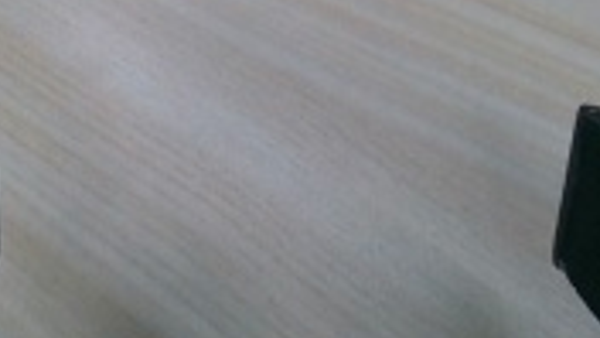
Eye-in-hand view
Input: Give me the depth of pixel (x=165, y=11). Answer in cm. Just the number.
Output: 14.8
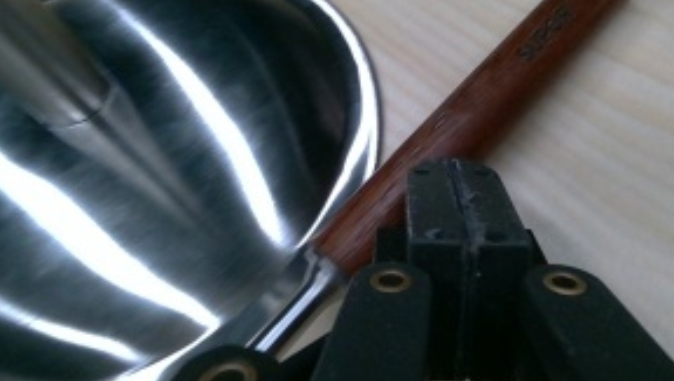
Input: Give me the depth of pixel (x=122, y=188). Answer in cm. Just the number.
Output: 14.3
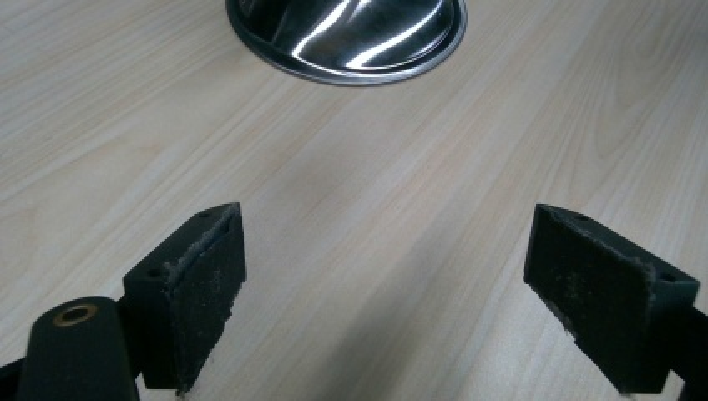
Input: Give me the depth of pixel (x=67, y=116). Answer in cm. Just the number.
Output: 17.0
